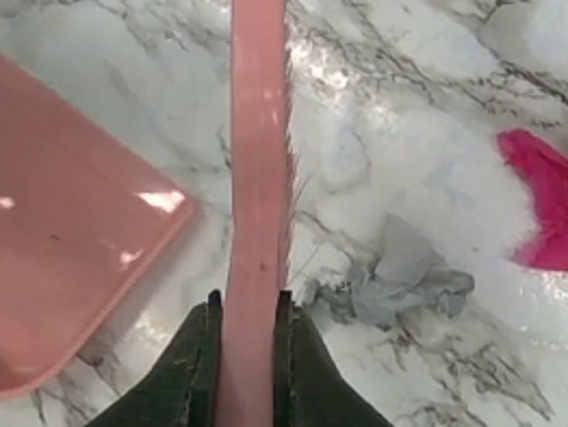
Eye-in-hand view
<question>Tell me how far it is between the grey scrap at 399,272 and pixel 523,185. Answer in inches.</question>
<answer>My estimate is 2.5 inches.</answer>
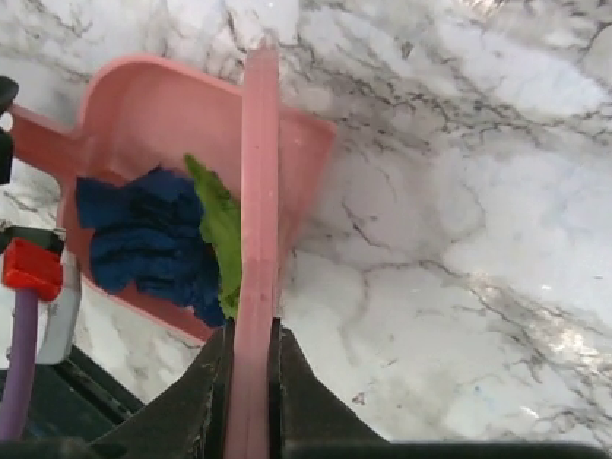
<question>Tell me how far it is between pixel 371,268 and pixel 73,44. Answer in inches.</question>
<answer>My estimate is 8.5 inches.</answer>
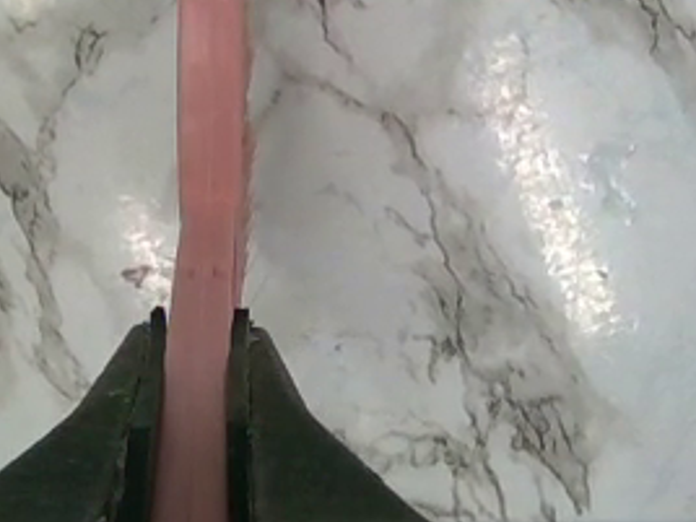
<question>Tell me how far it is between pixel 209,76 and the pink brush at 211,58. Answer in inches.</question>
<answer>My estimate is 0.1 inches.</answer>
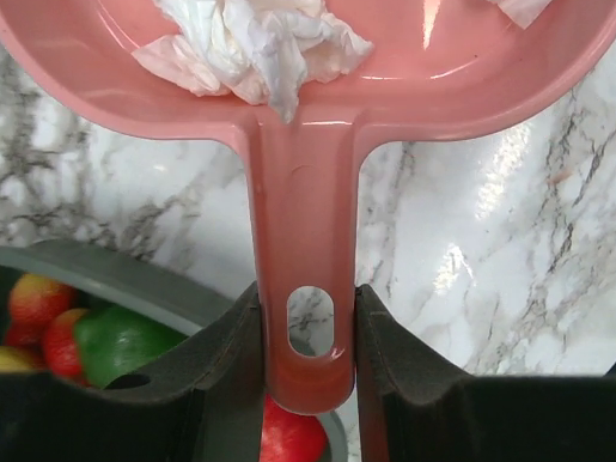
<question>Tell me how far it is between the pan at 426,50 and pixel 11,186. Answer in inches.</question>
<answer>My estimate is 11.1 inches.</answer>
